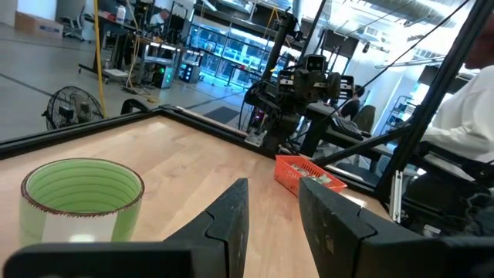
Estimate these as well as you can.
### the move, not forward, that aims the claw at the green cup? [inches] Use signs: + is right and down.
-6.8, 2.9

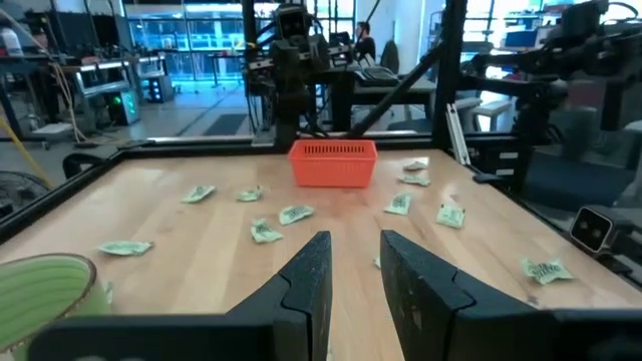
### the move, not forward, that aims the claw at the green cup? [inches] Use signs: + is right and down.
-7.6, 3.4

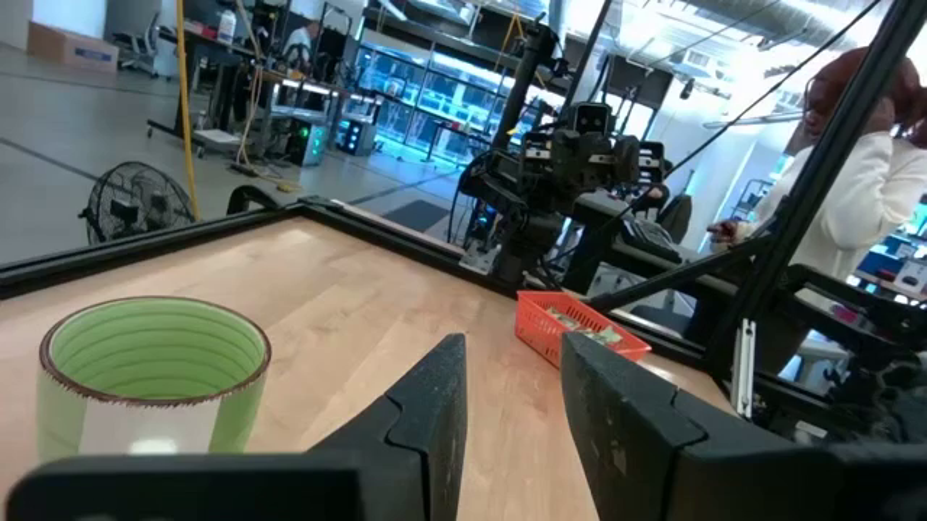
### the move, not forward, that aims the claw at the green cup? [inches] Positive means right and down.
-6.8, 2.9

